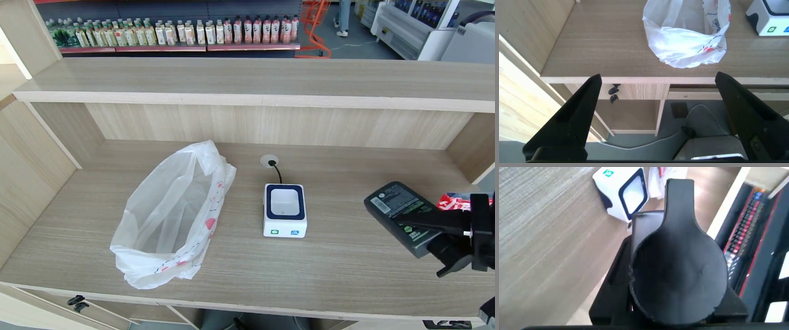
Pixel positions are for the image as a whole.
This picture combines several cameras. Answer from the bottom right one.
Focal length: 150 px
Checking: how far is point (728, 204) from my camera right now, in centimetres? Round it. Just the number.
41
